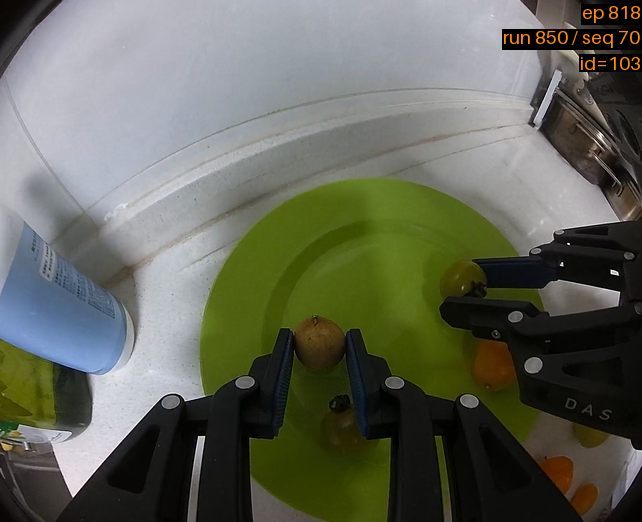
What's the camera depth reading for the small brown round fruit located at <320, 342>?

It's about 108mm away.

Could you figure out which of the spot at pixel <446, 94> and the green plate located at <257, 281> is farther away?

The more distant is the spot at pixel <446, 94>.

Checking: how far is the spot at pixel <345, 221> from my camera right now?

164mm from the camera.

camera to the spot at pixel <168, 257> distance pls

167mm or so.

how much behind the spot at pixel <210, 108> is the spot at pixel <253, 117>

23mm.

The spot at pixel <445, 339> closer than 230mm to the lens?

yes

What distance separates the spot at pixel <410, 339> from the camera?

Its depth is about 132mm.

